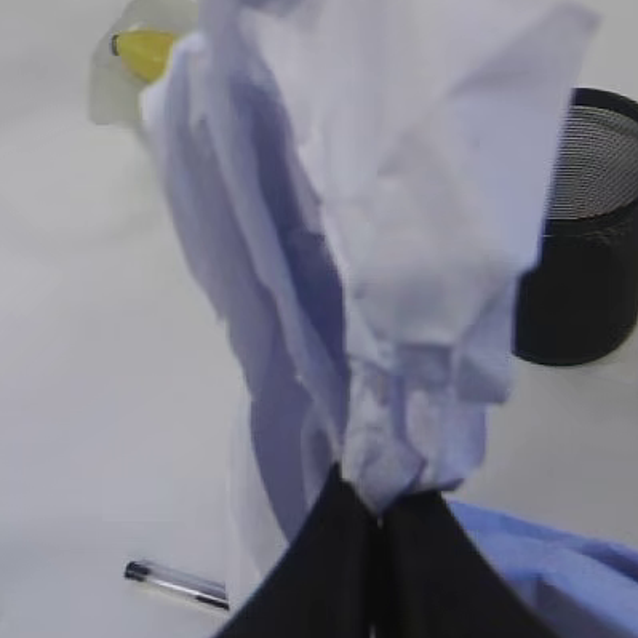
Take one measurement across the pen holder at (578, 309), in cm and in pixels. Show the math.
Real size ~ 12.4 cm
Opposite edges: (565, 365), (621, 98)
Size in pixels = sqrt((621 - 565)**2 + (365 - 98)**2) = 273 px
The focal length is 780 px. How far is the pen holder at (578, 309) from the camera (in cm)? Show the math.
Depth = focal length * real size / size in pixels = 780 * 12.4 / 273 = 35.4 cm
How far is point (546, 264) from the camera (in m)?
0.33
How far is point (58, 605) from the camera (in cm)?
35.5
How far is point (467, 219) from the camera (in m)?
0.09
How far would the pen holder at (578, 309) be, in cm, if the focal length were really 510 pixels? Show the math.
Depth = focal length * real size / size in pixels = 510 * 12.4 / 273 = 23.2 cm
